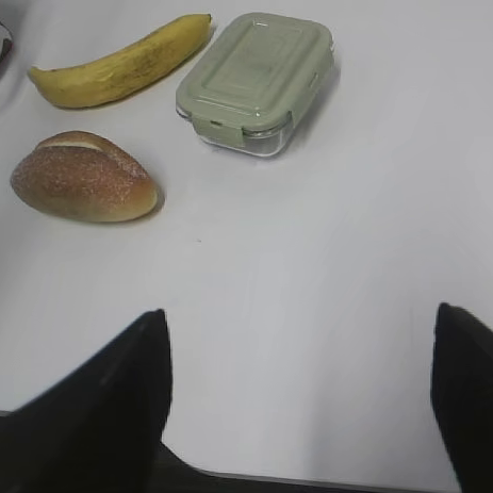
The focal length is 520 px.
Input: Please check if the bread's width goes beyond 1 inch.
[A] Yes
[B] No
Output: A
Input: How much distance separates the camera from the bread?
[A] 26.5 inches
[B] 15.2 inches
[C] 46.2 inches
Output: B
